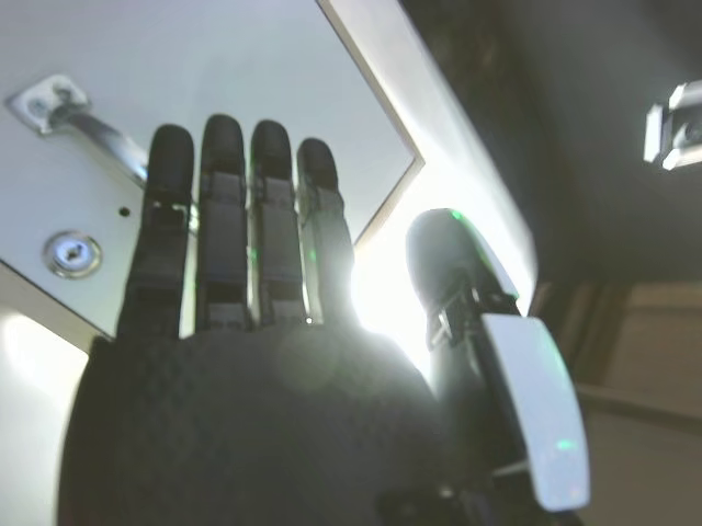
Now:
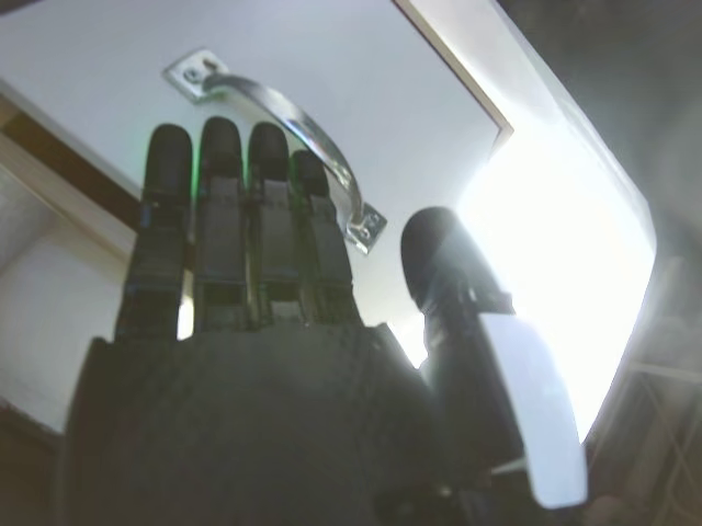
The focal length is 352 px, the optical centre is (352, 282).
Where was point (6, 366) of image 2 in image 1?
out of view
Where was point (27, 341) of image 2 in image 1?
out of view
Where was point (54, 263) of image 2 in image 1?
out of view
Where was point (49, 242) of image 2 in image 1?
out of view
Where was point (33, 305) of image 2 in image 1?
out of view
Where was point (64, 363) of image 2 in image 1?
out of view
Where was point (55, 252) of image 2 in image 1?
out of view
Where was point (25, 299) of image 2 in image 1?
out of view
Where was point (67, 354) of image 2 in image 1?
out of view
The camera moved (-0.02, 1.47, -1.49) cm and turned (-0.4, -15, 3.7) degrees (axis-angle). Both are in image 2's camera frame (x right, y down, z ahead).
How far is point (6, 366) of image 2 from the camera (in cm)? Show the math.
In image 1: out of view, so can't triangulate
Depth ≈ 33.3 cm
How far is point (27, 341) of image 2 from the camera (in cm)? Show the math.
In image 1: out of view, so can't triangulate
Depth ≈ 33.6 cm
